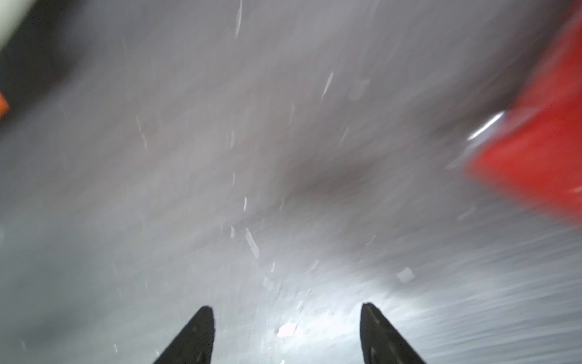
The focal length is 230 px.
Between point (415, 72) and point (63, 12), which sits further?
point (63, 12)

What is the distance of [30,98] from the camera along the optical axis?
0.222 meters

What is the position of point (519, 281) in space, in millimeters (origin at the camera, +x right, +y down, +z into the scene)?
(108, 44, 111)

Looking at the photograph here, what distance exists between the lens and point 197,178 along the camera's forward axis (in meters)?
0.166

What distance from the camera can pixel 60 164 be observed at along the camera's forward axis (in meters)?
0.214

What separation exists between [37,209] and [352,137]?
1.018ft

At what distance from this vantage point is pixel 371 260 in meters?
0.132

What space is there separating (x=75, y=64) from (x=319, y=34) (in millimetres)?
213

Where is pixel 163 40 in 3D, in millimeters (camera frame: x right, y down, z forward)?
(-93, -96, 168)

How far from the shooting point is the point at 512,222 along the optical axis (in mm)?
110

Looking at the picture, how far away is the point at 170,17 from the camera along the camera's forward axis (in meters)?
0.164

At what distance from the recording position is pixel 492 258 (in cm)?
11.4

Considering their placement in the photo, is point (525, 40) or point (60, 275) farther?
point (60, 275)

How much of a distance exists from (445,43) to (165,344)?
10.51 inches

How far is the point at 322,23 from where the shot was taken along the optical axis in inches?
5.19

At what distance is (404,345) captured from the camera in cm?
6.9

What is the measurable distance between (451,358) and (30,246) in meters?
0.375

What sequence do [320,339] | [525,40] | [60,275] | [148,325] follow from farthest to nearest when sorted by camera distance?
[60,275], [148,325], [320,339], [525,40]

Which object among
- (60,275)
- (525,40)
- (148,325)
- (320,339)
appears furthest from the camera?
(60,275)

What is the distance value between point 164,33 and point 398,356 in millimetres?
215

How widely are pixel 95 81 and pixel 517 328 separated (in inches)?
12.52

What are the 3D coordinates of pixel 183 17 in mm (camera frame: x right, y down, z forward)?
(-75, -107, 161)

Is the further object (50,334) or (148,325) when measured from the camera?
(50,334)
